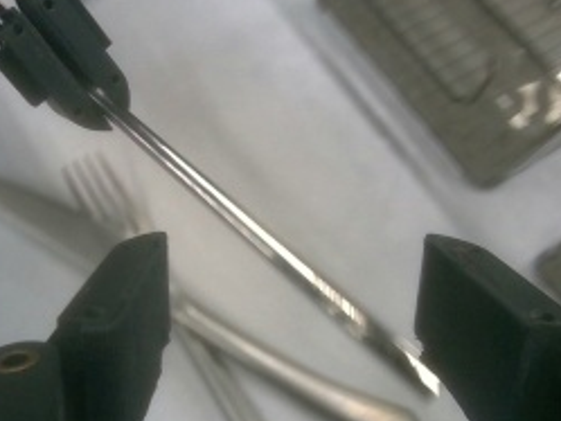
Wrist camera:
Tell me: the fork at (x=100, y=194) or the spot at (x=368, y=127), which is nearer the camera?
fork at (x=100, y=194)

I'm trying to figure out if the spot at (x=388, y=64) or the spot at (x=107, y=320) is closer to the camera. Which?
spot at (x=107, y=320)

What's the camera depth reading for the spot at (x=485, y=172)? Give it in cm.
24.0

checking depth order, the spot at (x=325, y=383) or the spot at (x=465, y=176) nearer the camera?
spot at (x=325, y=383)

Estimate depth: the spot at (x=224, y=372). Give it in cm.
19.9

